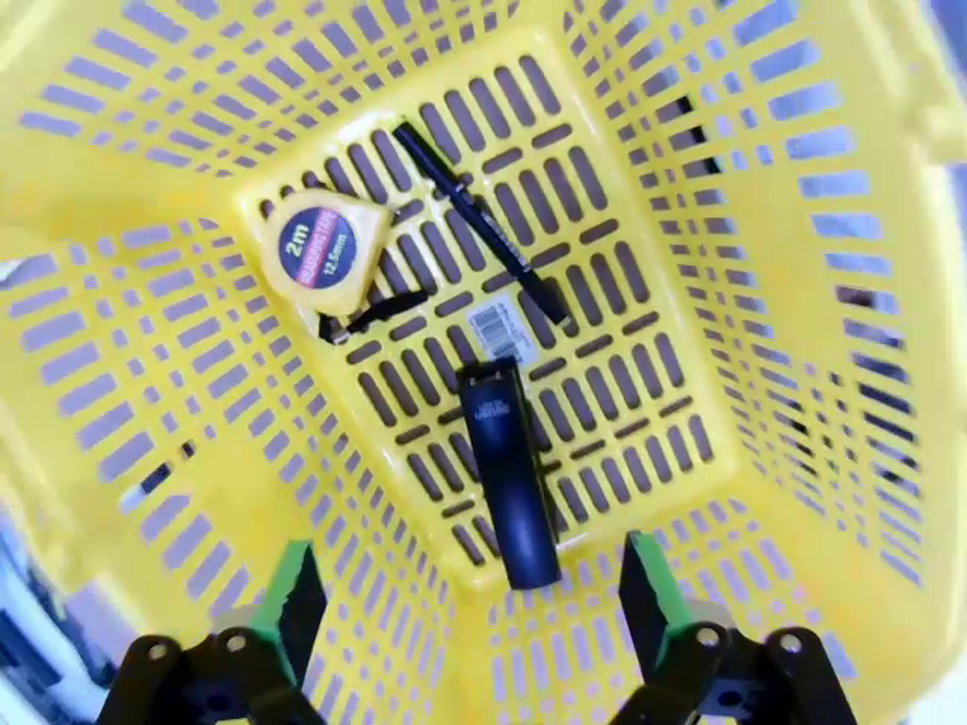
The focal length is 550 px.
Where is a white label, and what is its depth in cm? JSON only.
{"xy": [502, 333], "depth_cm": 28.2}
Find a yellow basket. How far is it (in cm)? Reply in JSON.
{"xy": [719, 172], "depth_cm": 17.6}
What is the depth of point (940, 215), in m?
0.092
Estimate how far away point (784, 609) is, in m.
0.213
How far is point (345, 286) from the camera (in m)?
0.261
